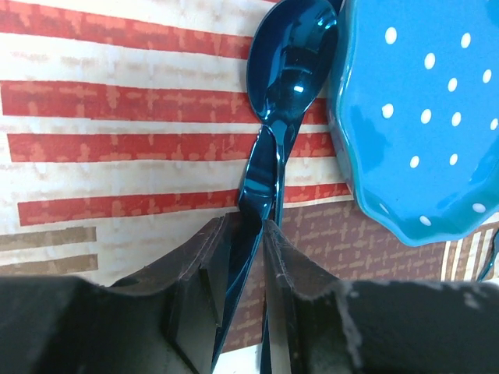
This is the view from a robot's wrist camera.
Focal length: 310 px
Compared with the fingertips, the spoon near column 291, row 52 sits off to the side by 0.8 inches to the right.
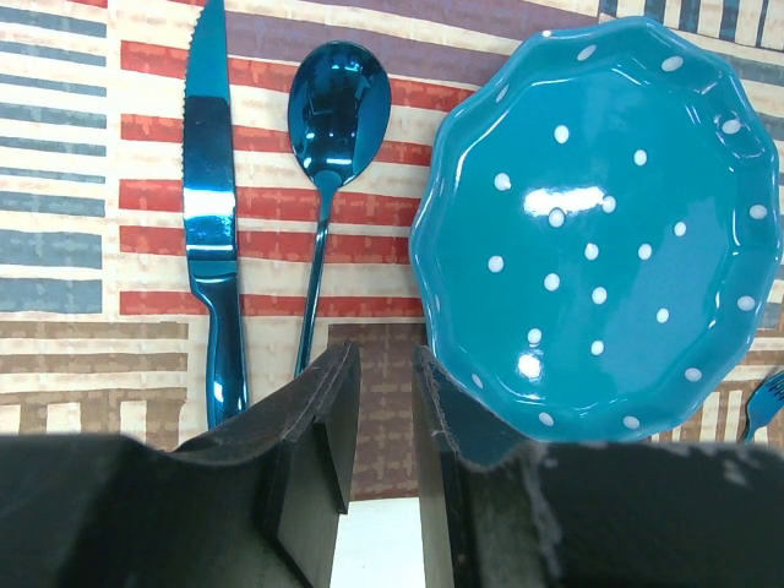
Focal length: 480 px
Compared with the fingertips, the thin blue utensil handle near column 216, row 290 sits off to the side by 2.8 inches to the left.
